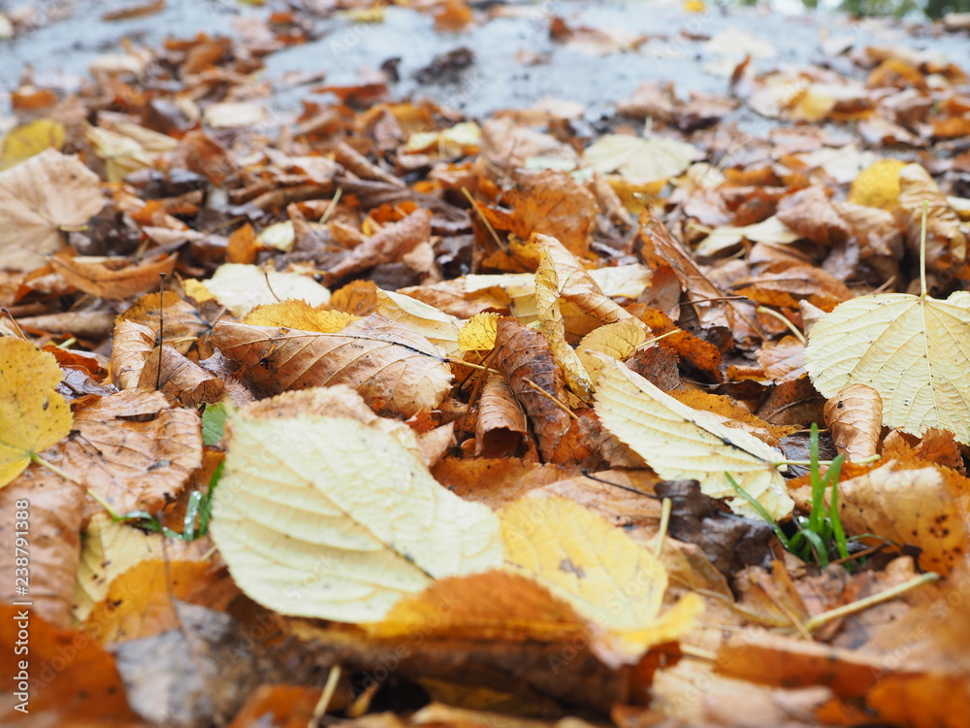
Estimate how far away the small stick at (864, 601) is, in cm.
30.0
